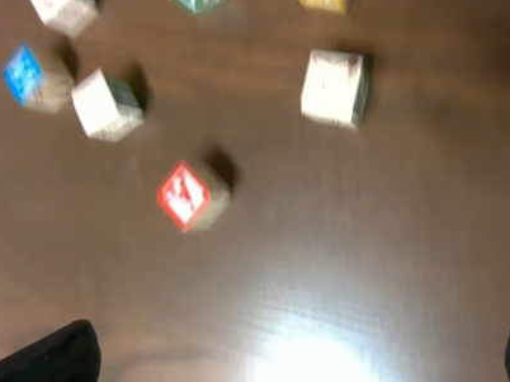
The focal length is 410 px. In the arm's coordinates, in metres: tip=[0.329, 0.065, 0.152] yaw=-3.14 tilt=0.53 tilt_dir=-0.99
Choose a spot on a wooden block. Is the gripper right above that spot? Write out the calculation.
Wooden block: at (336, 84)
Going straight down, the gripper lands at: (377, 265)
Gap right in the image ≈ -0.019 m
Gap up in the image ≈ 0.103 m
Image right, in the arm's axes = (cos(yaw), sin(yaw)) = (cos(-3.14), sin(-3.14)) = (-1.000, -0.002)
Image up, in the arm's axes = (-sin(yaw), cos(yaw)) = (0.002, -1.000)
Move = gap right × image right + gap up × image up = -0.019 × (-1.000, -0.002) + 0.103 × (0.002, -1.000) = (0.019, -0.103) m
Target = tip + move = (0.329, 0.065) + (0.019, -0.103) = (0.348, -0.038) m
Distance to move = √(0.019² + (-0.103)²) = 0.105 m
Lined up (within 0.02 m)? 0.105 ≥ 0.02, so no
